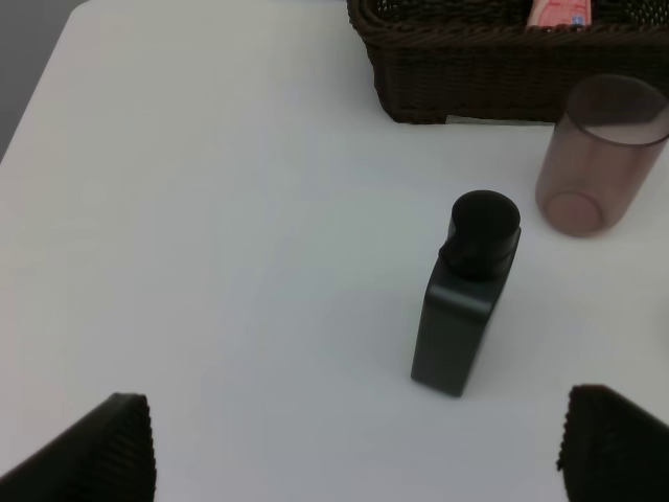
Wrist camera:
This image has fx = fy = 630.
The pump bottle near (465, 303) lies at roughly 0.31 m from the camera.
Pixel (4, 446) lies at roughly 0.38 m from the camera.
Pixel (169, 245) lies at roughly 0.46 m from the camera.
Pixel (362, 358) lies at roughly 0.41 m from the camera.
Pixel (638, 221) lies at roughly 0.48 m from the camera.
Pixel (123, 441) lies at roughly 0.11 m from the camera.
